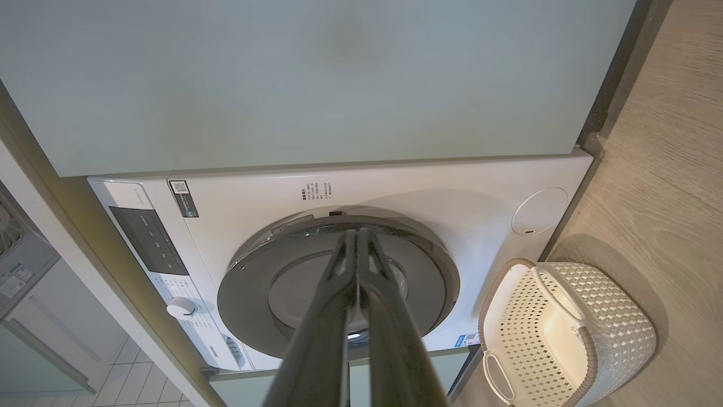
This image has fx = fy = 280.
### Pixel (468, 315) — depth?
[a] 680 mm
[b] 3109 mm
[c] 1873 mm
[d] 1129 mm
[a]

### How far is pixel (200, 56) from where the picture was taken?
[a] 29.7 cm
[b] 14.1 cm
[a]

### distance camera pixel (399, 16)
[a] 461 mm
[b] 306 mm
[b]

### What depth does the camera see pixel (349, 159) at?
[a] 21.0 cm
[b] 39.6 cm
[b]

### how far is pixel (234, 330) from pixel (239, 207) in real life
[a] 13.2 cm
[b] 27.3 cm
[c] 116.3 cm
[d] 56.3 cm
[b]

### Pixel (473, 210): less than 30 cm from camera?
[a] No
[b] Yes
[a]

